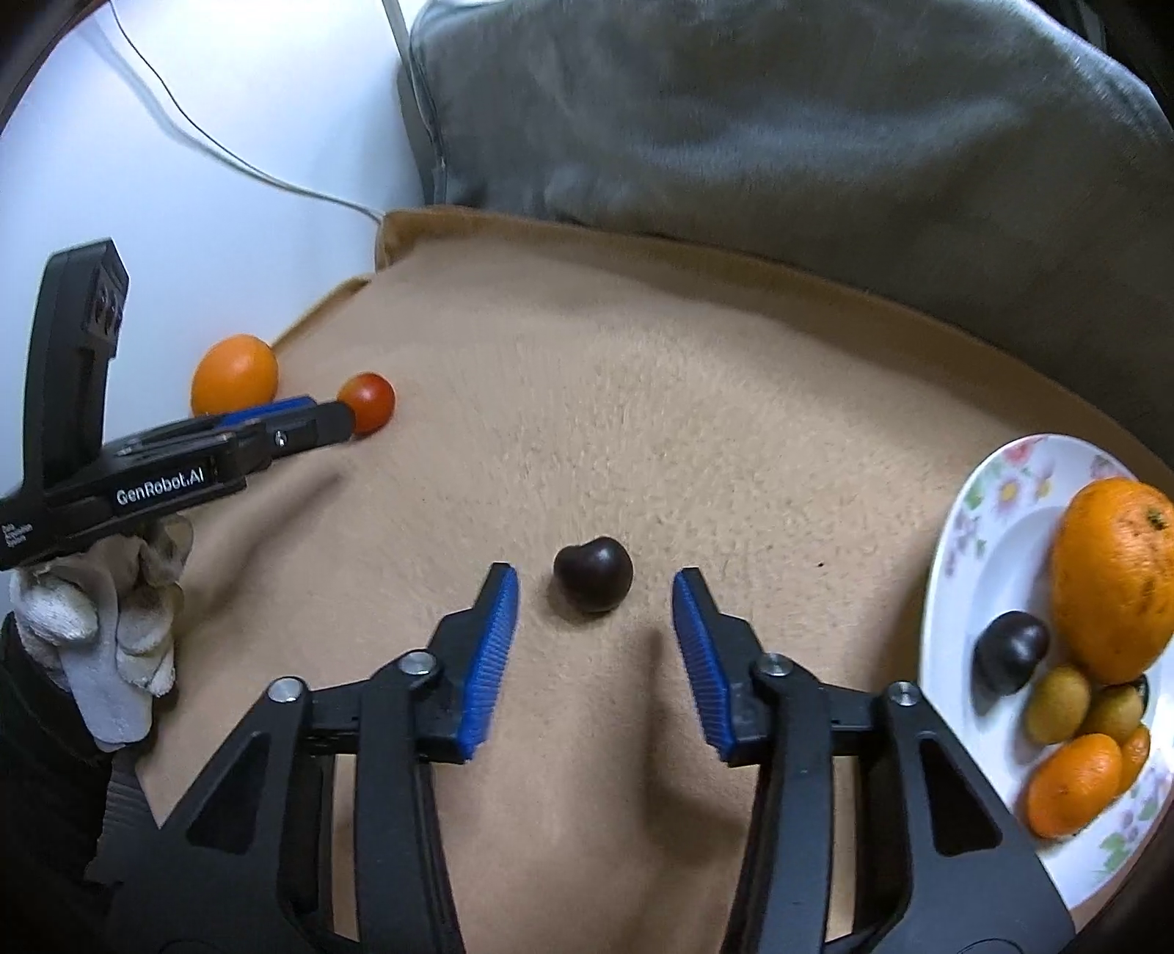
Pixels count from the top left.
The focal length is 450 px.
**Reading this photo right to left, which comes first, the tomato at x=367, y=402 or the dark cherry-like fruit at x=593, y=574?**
The dark cherry-like fruit.

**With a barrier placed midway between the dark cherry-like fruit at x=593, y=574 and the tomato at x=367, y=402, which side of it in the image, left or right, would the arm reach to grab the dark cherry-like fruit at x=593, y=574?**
Right.

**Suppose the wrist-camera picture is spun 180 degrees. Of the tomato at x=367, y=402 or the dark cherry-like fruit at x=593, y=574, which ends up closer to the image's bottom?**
The tomato.

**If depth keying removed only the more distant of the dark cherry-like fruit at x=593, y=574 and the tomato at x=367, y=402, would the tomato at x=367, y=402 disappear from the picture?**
Yes.

